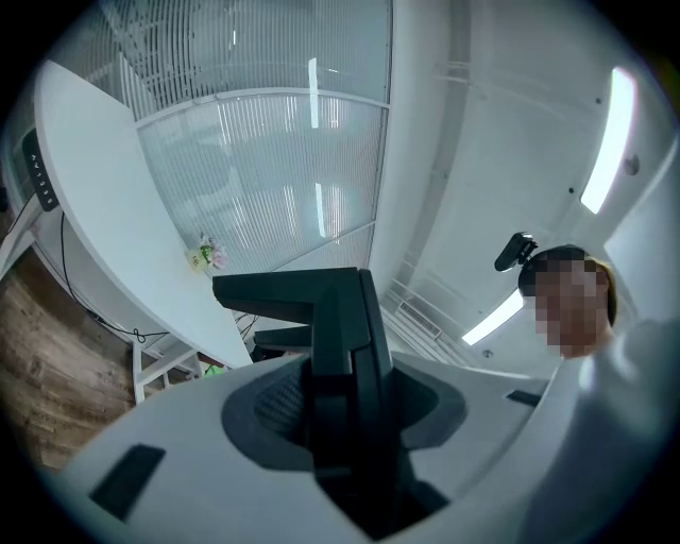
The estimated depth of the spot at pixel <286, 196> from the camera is 0.90 m.
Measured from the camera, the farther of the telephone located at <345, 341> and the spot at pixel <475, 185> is the spot at pixel <475, 185>.
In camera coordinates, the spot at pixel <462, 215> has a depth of 1.69 m.
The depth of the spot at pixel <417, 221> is 2.34 m.
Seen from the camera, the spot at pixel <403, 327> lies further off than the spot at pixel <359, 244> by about 0.98 m.
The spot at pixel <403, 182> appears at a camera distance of 1.54 m.
